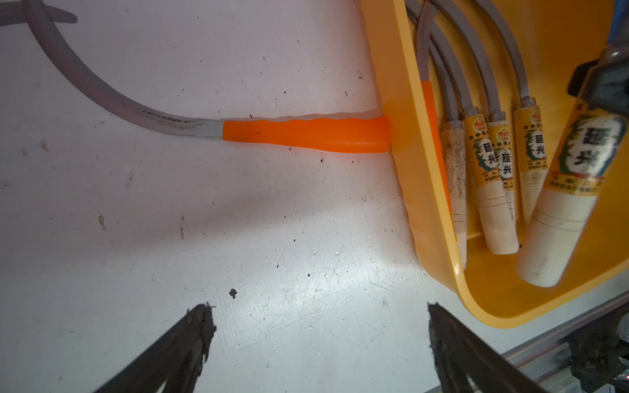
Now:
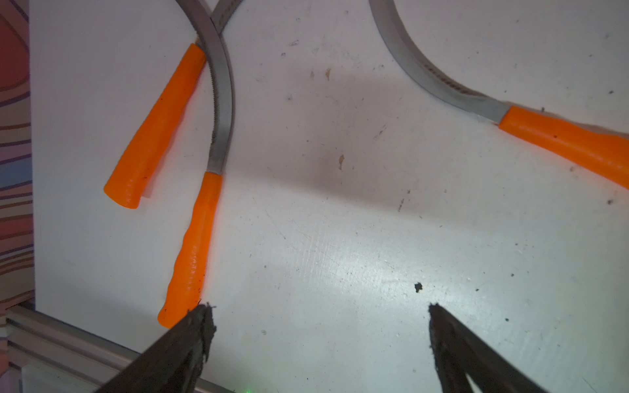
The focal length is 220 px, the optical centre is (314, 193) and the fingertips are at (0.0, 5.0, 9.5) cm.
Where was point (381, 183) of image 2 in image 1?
[153, 222]
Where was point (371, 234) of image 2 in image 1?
[167, 273]
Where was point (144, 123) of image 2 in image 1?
out of view
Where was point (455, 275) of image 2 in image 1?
[256, 264]
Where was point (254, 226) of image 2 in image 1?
[22, 341]
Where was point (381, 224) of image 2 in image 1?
[172, 258]
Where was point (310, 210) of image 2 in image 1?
[90, 284]
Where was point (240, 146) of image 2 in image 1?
out of view
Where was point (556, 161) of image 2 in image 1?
[278, 148]
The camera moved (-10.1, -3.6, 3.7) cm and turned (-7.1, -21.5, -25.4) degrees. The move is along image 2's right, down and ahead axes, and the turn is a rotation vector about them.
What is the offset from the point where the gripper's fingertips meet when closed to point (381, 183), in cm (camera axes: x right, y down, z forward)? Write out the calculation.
In image 1: (153, 222)
Lens distortion: small
With the camera's turn undone = (153, 222) rotated by (7.1, 21.5, 25.4) degrees = (262, 149)
Disparity in x = 262 - 381 = -119 px
Pixels from centre = 262 - 314 = -52 px
Depth = (focal length * move right - pixels from centre * move ahead) / disparity = (220 * (-10.1) - (-52) * 3.7) / (-119) = (-2222 - (-192.4)) / (-119) = -2029.6 / (-119) = 17.1 cm
Right of the camera = (x - centre x) * depth / focal length = (381 - 314) * 17.1 / 220 = 5.2 cm
Down from the camera = (y - centre y) * depth / focal length = (183 - 193) * 17.1 / 220 = -0.8 cm
From the fingertips = (right, down, depth) - fingertips = (5.2, -0.8, 17.1) - (0.0, 5.0, 9.5) = (5.2, -5.8, 7.6) cm
If I closed now, would that point be between the fingertips? no
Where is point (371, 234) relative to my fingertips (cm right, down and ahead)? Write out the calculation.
In image 1: (167, 273)
Lens distortion: small
With the camera's turn undone = (167, 273) rotated by (7.1, 21.5, 25.4) degrees = (256, 192)
Disparity in x = 256 - 371 = -115 px
Pixels from centre = 256 - 314 = -58 px
Depth = (focal length * move right - pixels from centre * move ahead) / disparity = (220 * (-10.1) - (-58) * 3.7) / (-115) = (-2222 - (-214.6)) / (-115) = -2007.4 / (-115) = 17.5 cm
Right of the camera ~ 4.5 cm
Down from the camera ~ 3.0 cm
From the fingertips = (right, down, depth) - fingertips = (4.5, 3.0, 17.5) - (0.0, 5.0, 9.5) = (4.5, -2.0, 8.0) cm
If I closed now, would that point be between the fingertips? no
